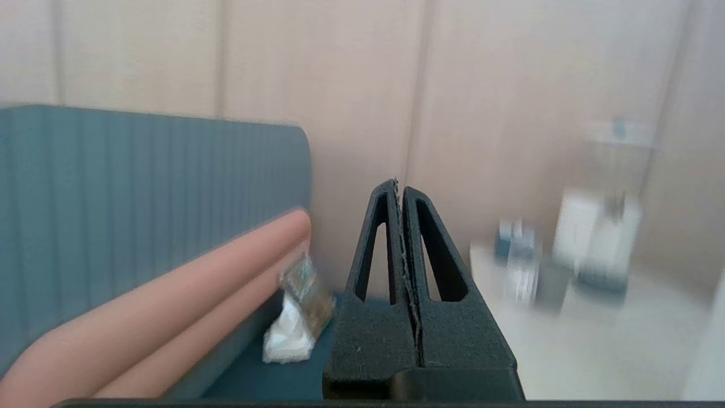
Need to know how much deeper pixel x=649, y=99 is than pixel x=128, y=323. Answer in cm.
64 centimeters

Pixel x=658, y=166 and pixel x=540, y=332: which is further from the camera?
pixel x=658, y=166

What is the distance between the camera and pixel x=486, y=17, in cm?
128 centimeters

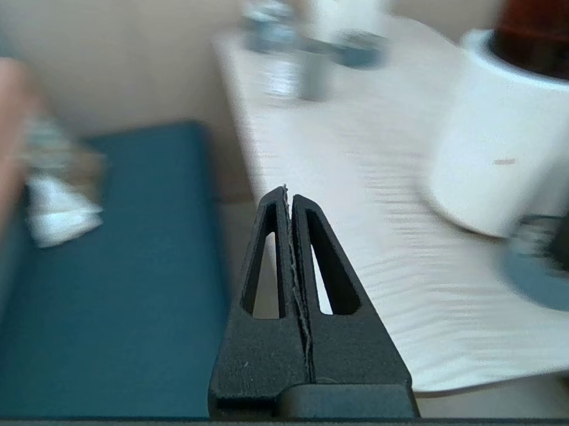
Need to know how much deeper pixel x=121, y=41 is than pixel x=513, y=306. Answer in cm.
70 centimeters

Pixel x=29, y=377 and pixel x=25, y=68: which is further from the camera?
pixel x=25, y=68

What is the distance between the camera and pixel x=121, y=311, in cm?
84 centimeters

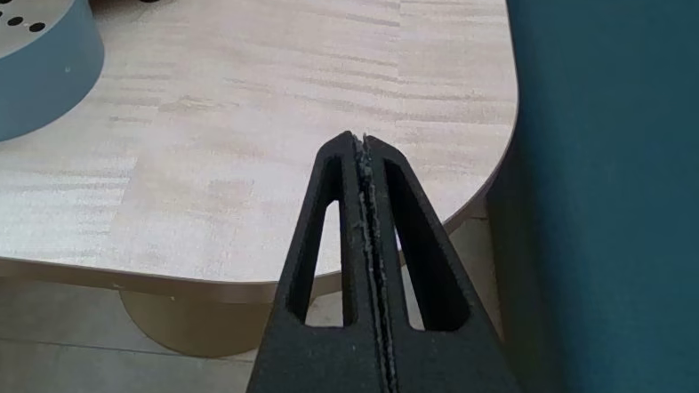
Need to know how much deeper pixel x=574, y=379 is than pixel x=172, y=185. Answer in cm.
29 centimeters

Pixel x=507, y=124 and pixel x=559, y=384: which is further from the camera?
pixel x=559, y=384

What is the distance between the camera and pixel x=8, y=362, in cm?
97 centimeters

